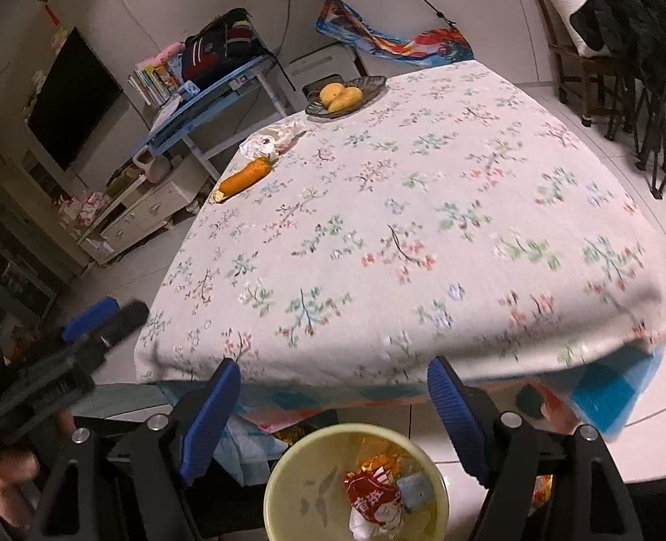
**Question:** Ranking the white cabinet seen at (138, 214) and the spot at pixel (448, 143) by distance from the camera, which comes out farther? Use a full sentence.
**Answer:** Of the pair the white cabinet seen at (138, 214) and the spot at pixel (448, 143), the one farther out is the white cabinet seen at (138, 214).

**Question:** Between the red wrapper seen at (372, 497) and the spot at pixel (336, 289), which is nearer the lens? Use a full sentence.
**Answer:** The spot at pixel (336, 289) and the red wrapper seen at (372, 497) differ in depth, and the closer of them is the spot at pixel (336, 289).

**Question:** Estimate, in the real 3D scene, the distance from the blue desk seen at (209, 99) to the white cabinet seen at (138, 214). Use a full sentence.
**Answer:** distance from the blue desk seen at (209, 99) to the white cabinet seen at (138, 214) is roughly 107.1cm

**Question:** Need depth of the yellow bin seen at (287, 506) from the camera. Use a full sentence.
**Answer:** The camera's distance to the yellow bin seen at (287, 506) comes out to 28.5cm.

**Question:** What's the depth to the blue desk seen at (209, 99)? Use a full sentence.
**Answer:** The distance between the lens and the blue desk seen at (209, 99) is 101.2cm.

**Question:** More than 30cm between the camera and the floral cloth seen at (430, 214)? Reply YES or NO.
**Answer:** NO

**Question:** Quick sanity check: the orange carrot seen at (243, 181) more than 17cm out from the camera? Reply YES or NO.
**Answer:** YES

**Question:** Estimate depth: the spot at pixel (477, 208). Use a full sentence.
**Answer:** The spot at pixel (477, 208) appears at a camera distance of 18.8cm.

